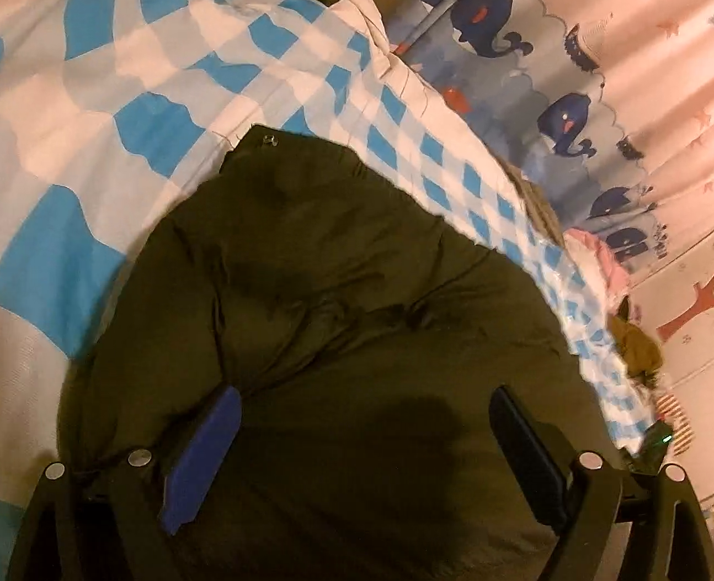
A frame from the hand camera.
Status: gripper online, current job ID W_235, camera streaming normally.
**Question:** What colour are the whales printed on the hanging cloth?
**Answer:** dark blue

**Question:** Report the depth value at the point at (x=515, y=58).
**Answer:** about 69.6cm

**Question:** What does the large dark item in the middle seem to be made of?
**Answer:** padded fabric

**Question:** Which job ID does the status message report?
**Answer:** W_235

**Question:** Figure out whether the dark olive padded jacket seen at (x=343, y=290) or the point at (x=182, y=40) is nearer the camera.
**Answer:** the dark olive padded jacket seen at (x=343, y=290)

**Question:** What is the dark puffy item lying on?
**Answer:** a checked sheet

